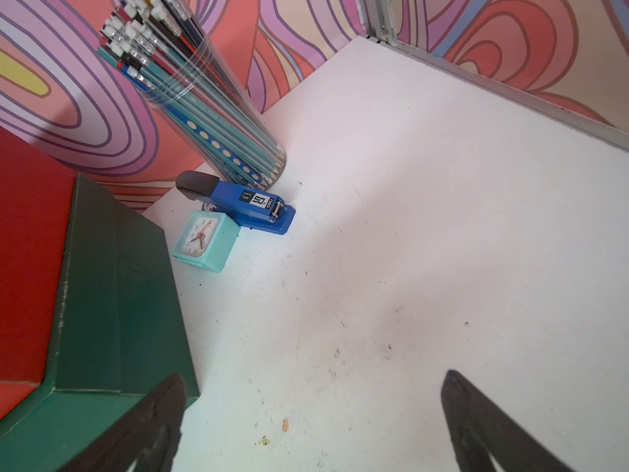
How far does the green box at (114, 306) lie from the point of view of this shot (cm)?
22.4 centimetres.

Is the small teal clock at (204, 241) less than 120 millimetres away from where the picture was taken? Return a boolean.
False

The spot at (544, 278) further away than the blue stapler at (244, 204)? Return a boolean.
False

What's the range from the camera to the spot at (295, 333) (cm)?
23.4 centimetres.

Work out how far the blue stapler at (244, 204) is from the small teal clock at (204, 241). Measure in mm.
65 millimetres.

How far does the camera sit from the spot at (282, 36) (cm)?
40.8 centimetres.

